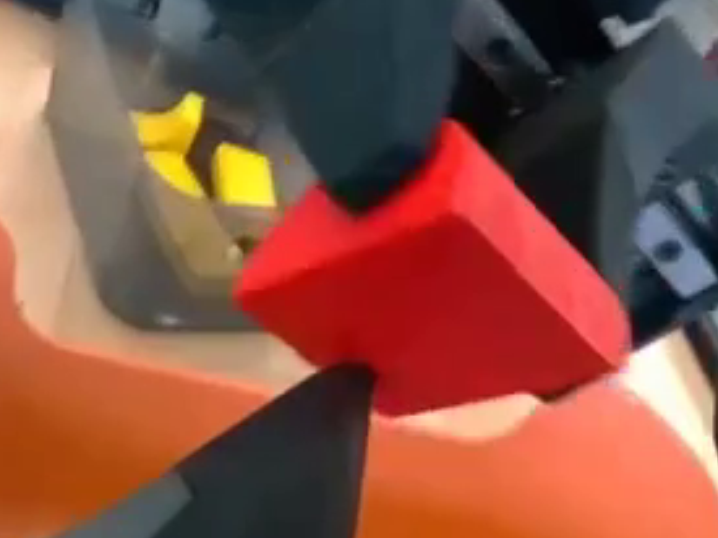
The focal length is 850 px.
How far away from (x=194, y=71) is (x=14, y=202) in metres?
0.14

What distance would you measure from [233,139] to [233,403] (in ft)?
0.82

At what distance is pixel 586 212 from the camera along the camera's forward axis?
0.361 feet

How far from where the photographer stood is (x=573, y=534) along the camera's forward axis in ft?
0.97

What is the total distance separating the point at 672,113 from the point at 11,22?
0.47m

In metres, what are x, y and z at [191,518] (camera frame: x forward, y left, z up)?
(0.069, 0.013, -0.020)

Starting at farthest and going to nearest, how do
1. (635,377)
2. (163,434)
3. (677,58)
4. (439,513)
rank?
(635,377) → (439,513) → (163,434) → (677,58)

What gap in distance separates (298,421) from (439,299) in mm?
20

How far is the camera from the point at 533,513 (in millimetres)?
304

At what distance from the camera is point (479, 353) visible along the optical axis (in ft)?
0.30

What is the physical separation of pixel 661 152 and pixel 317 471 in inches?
2.78

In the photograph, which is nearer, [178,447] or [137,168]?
[178,447]

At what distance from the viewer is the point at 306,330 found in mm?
96

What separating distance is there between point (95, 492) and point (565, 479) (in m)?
0.16

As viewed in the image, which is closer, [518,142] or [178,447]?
[518,142]

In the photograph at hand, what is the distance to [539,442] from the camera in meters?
0.30

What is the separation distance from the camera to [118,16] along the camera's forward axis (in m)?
0.46

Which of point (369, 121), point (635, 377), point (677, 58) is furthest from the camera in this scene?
point (635, 377)

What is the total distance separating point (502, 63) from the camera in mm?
167

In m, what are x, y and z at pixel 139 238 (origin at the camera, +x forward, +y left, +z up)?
(0.344, 0.085, 0.012)

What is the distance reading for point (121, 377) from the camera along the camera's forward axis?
264 mm

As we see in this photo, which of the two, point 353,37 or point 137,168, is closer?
point 353,37

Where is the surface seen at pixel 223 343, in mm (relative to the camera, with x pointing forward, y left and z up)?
(394, 61, -34)
